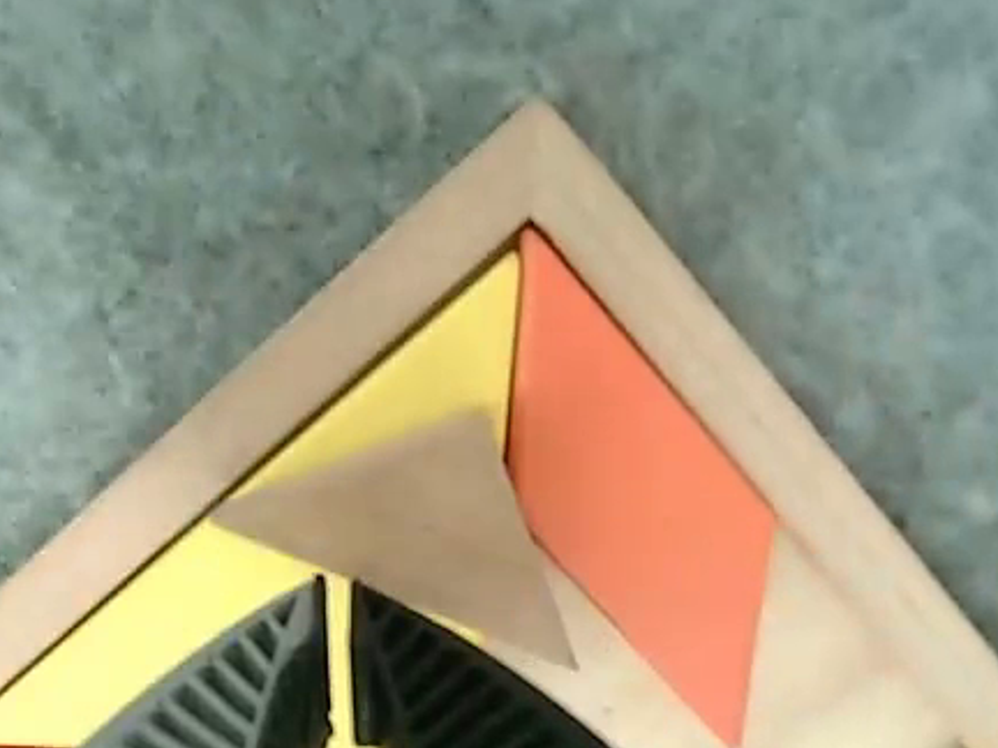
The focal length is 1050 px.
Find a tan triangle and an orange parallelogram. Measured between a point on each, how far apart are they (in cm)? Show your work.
Tan triangle: pixel (421, 527), depth ≈ 12.6 cm
Orange parallelogram: pixel (638, 506), depth ≈ 12.7 cm
Offset in the image plane ≈ 2.6 cm
Depth offset = 12.7 − 12.6 = 0.1 cm
Distance = √(offset in the image plane² + depth offset²) = √(2.6² + 0.1²) = 2.6 cm
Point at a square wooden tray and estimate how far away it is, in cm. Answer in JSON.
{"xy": [239, 421], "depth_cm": 12.3}
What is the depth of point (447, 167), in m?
0.122
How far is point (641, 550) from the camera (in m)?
0.128
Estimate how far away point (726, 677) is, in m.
0.135
